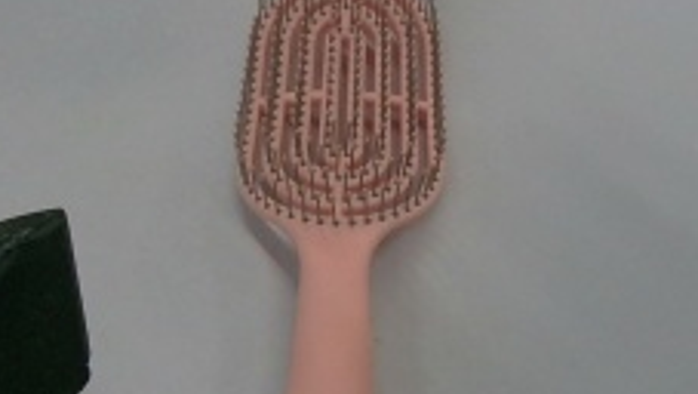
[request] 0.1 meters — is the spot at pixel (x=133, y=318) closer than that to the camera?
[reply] No
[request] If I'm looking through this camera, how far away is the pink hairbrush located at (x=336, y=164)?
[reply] 0.220 meters
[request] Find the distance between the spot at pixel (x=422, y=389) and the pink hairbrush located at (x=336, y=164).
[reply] 0.077 meters
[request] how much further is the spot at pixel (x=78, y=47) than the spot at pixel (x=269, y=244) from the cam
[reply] 0.045 meters
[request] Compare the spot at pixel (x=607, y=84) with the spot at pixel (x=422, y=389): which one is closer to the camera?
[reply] The spot at pixel (x=422, y=389)
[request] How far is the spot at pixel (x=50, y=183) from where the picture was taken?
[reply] 0.235 meters
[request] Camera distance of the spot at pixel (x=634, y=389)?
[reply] 0.197 meters
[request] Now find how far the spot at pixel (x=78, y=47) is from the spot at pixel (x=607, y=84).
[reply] 0.207 meters
